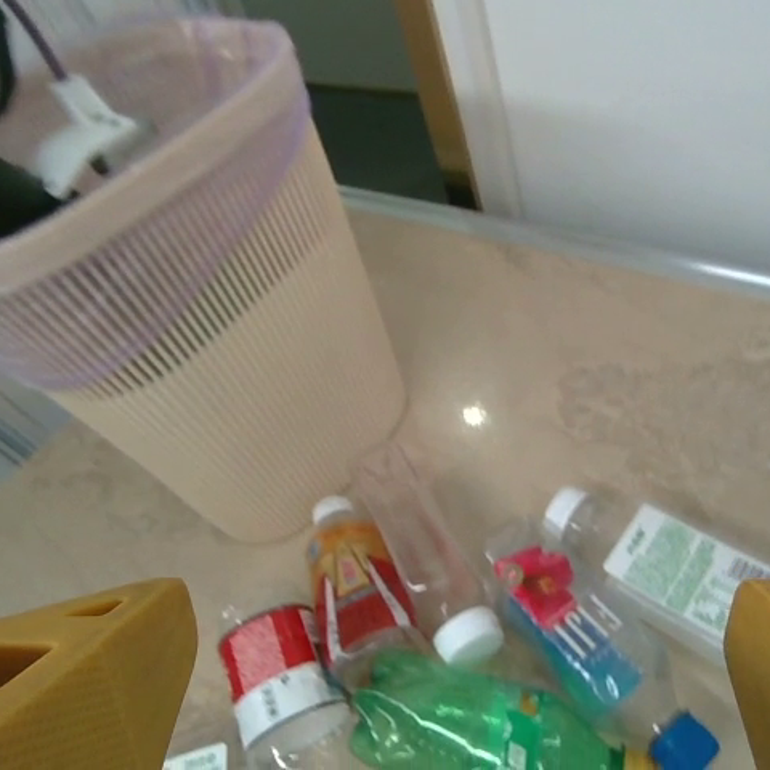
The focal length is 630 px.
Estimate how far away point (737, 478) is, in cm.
44.1
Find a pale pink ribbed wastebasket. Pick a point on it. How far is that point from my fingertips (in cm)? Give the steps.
Where the fingertips would meet: at (459, 609), depth ≈ 9.4 cm
Pale pink ribbed wastebasket: at (220, 369), depth ≈ 36.7 cm
Ahead = object depth − fingertip depth = 36.7 − 9.4 = 27.3 cm
Right of the fingertips ≈ -13.7 cm
Down from the fingertips ≈ -4.1 cm
Straight-line distance = √(ahead² + right² + down²) = √(27.3² + (-13.7)² + (-4.1)²) = 30.8 cm
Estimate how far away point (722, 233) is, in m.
0.637
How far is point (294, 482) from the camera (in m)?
0.460
